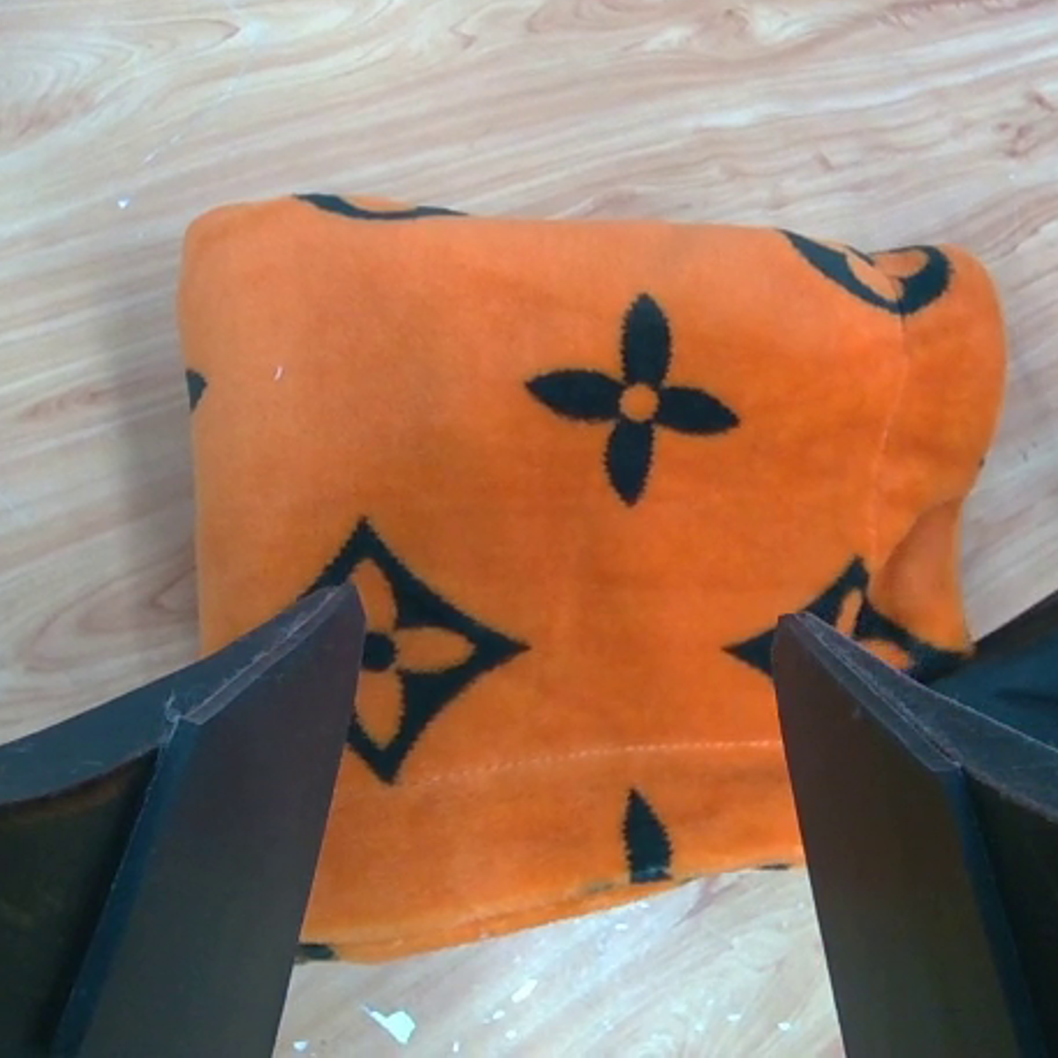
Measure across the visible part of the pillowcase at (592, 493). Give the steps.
Physical size ≈ 18.0 cm
Opposite edges: (592, 221), (592, 910)
Size in the image = 910 - 221 = 689 px
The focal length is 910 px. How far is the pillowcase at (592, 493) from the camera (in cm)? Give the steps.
Distance from the camera = focal length · physical size / size in the image = 910 · 18.0 / 689 = 23.8 cm
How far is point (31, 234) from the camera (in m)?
0.282
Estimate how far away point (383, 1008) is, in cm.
27.5
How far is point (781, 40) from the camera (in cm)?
41.8
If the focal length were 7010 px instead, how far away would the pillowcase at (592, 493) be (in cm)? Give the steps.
Distance from the camera = focal length · physical size / size in the image = 7010 · 18.0 / 689 = 183.1 cm
